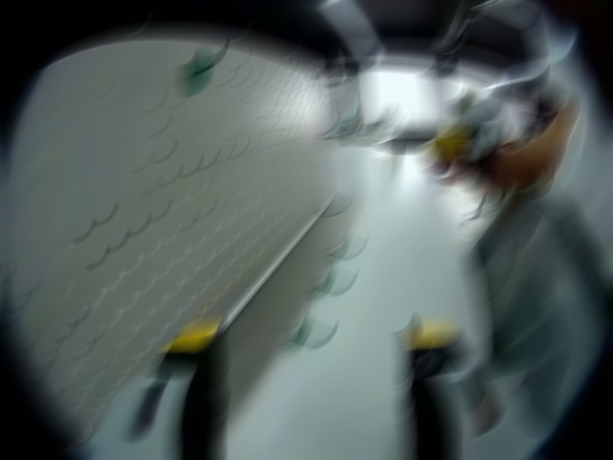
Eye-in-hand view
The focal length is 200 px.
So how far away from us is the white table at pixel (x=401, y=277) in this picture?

11.6 inches

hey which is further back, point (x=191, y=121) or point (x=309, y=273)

point (x=309, y=273)

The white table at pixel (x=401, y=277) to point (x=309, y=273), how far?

5.9 inches

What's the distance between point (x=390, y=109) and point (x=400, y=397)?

226.7 inches

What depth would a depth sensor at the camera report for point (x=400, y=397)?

5.7 inches

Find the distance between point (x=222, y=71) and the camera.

6.6 inches

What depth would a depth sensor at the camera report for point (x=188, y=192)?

7.0 inches

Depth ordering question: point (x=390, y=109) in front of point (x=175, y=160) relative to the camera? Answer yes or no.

no

